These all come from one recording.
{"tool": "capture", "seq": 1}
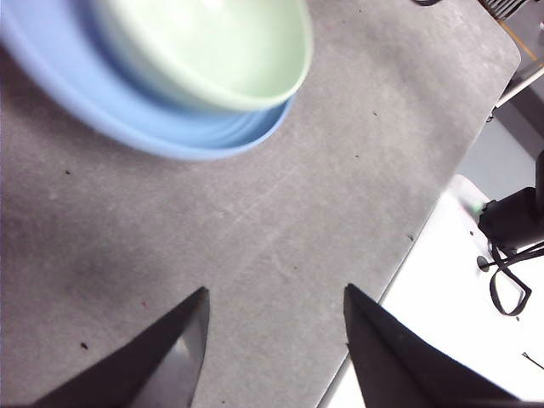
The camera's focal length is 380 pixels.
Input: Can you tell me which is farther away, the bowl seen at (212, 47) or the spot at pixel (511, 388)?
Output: The spot at pixel (511, 388), I'd say.
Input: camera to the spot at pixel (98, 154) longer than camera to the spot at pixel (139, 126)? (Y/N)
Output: Y.
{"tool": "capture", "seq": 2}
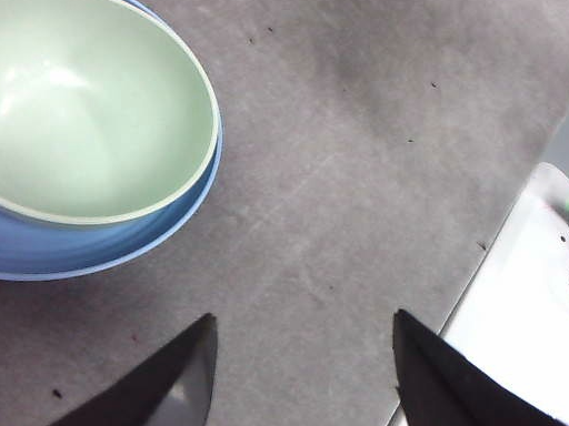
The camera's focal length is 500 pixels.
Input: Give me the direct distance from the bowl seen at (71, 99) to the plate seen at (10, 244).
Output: About 9.9 cm apart.
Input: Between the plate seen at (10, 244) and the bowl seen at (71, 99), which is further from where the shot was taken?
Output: The bowl lies farther out.
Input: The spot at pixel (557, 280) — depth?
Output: Approximately 42.8 cm.
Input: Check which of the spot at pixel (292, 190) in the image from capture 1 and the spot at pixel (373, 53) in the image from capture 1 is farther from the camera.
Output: The spot at pixel (373, 53) in the image from capture 1, it's more distant.
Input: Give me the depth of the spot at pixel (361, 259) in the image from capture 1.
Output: 37.3 cm, roughly.
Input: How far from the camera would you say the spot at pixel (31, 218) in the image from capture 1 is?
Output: Looks like 25.6 cm.
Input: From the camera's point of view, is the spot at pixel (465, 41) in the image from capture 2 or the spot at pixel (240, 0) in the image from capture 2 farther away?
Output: Looks like the spot at pixel (465, 41) in the image from capture 2.
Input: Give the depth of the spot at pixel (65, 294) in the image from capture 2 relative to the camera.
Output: Close to 27.0 cm.
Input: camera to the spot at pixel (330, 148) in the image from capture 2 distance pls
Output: Roughly 38.5 cm from the viewpoint.
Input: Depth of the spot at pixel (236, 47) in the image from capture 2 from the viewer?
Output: The depth is 38.3 cm.
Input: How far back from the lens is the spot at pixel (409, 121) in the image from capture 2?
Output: About 43.4 cm from the camera.
